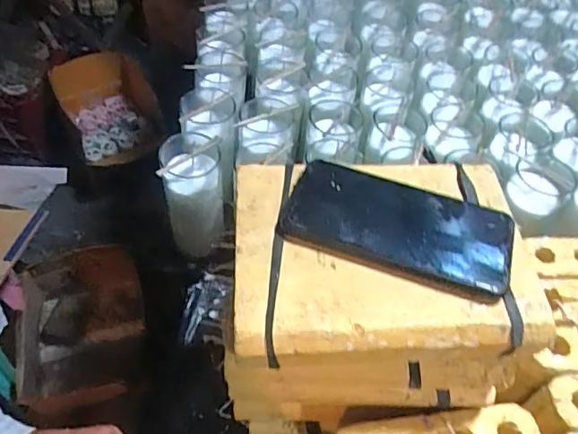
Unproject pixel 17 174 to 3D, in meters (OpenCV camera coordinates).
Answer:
(-0.509, -0.080, 0.934)

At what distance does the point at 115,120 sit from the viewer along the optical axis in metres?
1.611

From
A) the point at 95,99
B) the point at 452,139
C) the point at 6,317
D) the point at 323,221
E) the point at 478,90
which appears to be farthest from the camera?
the point at 95,99

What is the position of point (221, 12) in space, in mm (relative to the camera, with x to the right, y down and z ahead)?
(-106, -323, 786)

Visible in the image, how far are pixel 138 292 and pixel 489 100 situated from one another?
1031 millimetres

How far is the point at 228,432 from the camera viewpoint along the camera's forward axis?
0.546 metres

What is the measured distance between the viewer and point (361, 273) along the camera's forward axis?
0.344m

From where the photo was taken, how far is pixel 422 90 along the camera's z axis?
2.405 feet

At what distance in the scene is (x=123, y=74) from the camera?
1.723 meters

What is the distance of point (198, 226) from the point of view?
0.644 m

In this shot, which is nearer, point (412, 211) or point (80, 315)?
point (412, 211)

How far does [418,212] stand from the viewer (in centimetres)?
36.0

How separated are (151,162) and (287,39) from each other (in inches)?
32.69

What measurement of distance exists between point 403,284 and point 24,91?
4.880ft

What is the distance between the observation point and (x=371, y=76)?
0.743 metres

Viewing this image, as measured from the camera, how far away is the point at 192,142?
1.980 feet

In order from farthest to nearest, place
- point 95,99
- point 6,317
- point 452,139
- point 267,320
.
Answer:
point 95,99, point 6,317, point 452,139, point 267,320

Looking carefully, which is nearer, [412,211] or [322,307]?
[322,307]

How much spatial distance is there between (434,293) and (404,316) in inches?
1.14

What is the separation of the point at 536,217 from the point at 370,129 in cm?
23.9

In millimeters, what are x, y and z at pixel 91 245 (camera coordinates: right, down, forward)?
(-527, 76, 1333)

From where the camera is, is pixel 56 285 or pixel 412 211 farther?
pixel 56 285

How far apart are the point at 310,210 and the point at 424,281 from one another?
94mm
